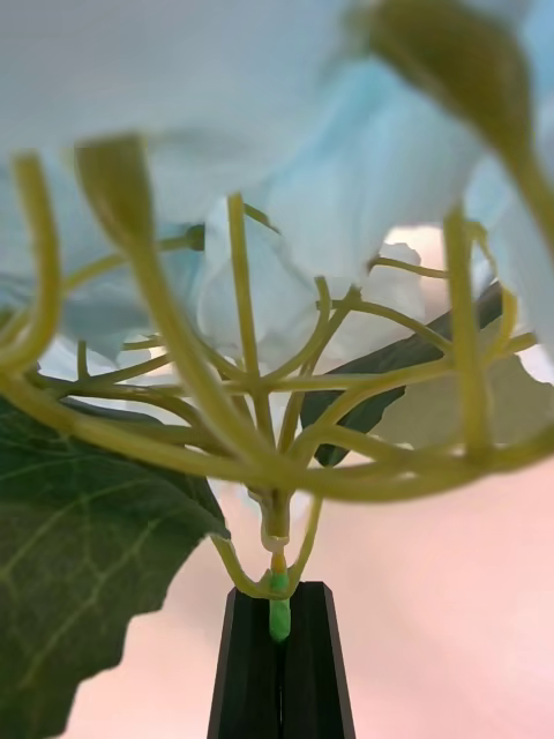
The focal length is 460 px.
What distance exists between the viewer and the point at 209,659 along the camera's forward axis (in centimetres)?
18.2

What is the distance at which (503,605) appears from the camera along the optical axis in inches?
6.11

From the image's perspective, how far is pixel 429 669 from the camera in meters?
0.16

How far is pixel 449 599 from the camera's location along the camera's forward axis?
15.9 cm

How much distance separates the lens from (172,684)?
7.41 inches

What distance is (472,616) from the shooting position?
0.16 m

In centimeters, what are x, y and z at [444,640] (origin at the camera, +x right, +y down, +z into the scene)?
(6.2, 9.6, 16.1)

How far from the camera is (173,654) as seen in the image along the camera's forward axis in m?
0.19

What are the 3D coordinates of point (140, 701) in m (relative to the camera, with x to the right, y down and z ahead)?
(-0.056, 0.142, 0.193)

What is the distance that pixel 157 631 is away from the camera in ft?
0.62

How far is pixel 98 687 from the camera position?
198mm
